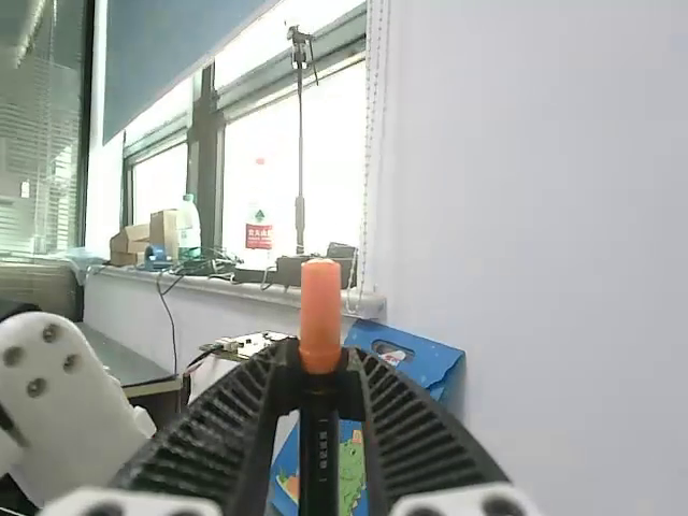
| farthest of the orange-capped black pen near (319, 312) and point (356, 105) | point (356, 105) |
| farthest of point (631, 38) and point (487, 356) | point (487, 356) |
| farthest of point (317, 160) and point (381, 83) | point (317, 160) |
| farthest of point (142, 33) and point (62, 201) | point (62, 201) |
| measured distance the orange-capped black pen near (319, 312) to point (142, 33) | 176 cm |
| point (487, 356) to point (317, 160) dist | 62 cm |
